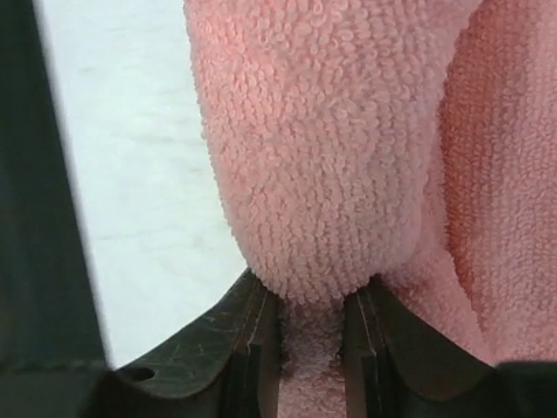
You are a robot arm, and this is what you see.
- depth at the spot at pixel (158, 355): 83mm
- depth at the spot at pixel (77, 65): 208mm
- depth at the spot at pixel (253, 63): 96mm
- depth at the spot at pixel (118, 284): 250mm
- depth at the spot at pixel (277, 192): 107mm
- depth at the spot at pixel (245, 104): 101mm
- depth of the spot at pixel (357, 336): 96mm
